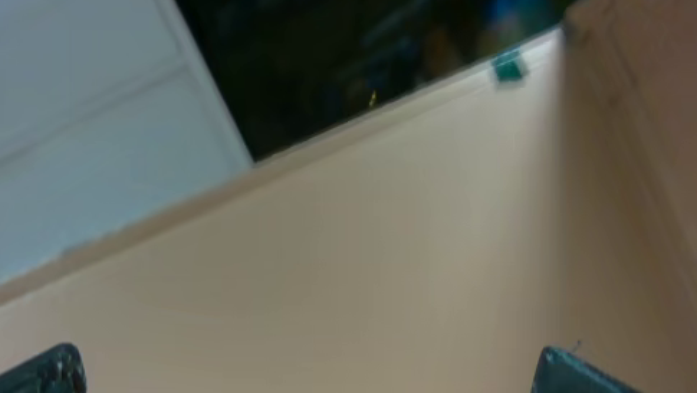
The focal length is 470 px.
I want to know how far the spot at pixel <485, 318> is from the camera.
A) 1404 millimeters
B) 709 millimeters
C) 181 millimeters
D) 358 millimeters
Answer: B) 709 millimeters
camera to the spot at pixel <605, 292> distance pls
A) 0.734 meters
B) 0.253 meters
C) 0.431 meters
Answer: A) 0.734 meters
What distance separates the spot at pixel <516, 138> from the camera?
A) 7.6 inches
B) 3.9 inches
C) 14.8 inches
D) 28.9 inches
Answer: D) 28.9 inches
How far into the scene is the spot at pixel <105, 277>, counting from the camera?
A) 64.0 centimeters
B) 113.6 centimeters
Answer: A) 64.0 centimeters
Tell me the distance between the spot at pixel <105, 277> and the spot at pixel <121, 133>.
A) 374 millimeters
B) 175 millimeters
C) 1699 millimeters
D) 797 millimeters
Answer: C) 1699 millimeters
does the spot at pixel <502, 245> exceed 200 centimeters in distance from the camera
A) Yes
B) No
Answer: B) No
